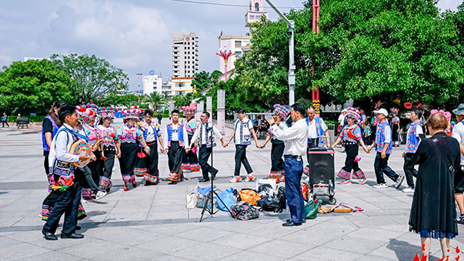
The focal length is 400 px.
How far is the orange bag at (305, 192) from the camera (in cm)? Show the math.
Edge pixels: (304, 182), (306, 200)
True span ≈ 33.7 cm
Span in the image = sqrt((306 - 304)^2 + (200 - 182)^2) = 18 px
Distance = focal length * true span / span in the image = 400 * 33.7 / 18 = 748.9 cm
